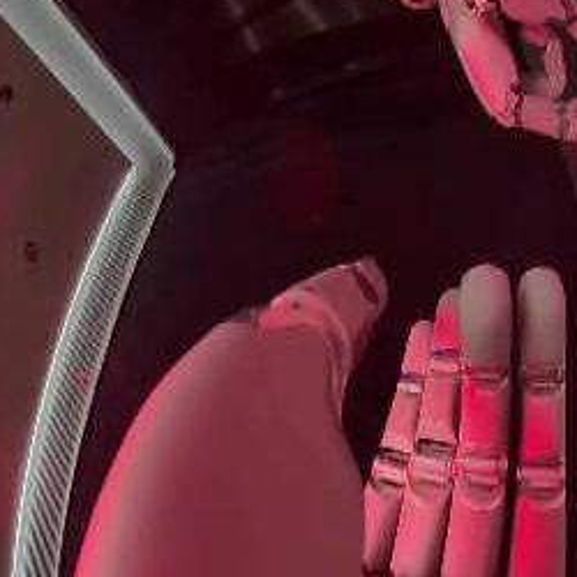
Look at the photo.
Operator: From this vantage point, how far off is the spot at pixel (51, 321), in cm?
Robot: Estimated at 101.5 centimetres.
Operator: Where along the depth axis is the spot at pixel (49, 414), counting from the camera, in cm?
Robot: It's 91.7 centimetres away.
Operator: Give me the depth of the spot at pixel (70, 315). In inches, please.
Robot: Maybe 41.1 inches.
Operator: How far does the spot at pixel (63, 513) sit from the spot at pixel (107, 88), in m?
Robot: About 1.300 metres.
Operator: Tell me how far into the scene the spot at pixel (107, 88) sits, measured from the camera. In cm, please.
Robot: 110.8 centimetres from the camera.
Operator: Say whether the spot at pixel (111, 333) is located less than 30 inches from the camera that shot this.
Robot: No
